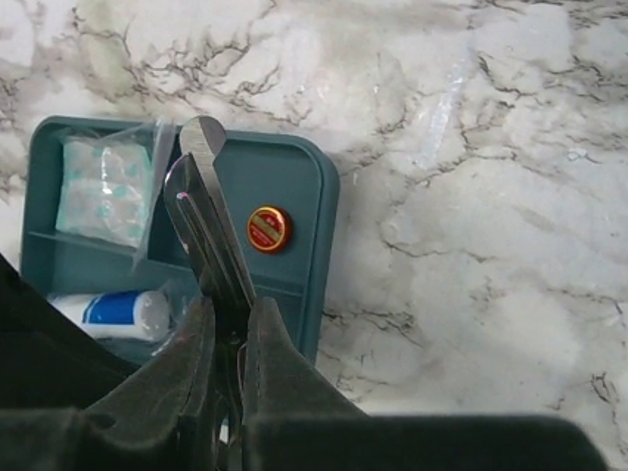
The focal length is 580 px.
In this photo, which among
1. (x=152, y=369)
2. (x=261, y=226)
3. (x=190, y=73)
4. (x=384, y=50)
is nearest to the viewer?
(x=152, y=369)

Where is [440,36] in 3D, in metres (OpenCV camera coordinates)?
(0.061, -0.097, 0.286)

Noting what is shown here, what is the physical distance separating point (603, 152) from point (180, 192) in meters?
0.20

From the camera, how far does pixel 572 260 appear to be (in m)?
0.27

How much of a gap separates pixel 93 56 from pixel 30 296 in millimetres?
252

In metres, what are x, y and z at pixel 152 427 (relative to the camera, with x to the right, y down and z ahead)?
(-0.020, 0.024, 0.070)

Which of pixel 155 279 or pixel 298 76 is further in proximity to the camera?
pixel 155 279

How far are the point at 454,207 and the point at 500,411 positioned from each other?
0.323 feet

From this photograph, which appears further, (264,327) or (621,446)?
(621,446)

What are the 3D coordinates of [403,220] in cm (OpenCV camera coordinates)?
(4.4, -0.7, 29.6)

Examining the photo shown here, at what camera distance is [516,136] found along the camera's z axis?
0.27 metres

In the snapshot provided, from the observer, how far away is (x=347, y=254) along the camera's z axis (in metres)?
0.31

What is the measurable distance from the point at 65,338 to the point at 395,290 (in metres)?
0.17

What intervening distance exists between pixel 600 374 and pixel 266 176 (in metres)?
0.19

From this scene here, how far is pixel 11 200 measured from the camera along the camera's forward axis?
0.42 metres

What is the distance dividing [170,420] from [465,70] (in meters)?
0.25

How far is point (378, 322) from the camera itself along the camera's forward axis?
30.3cm

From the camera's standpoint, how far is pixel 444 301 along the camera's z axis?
28.9 centimetres

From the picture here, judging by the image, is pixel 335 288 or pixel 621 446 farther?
pixel 335 288

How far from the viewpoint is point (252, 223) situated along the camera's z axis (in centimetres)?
32.1

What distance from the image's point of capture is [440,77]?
11.29 inches

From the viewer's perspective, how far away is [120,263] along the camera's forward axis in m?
0.36

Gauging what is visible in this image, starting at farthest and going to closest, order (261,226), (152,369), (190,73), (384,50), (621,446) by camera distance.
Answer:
(190,73) > (261,226) > (384,50) > (621,446) > (152,369)
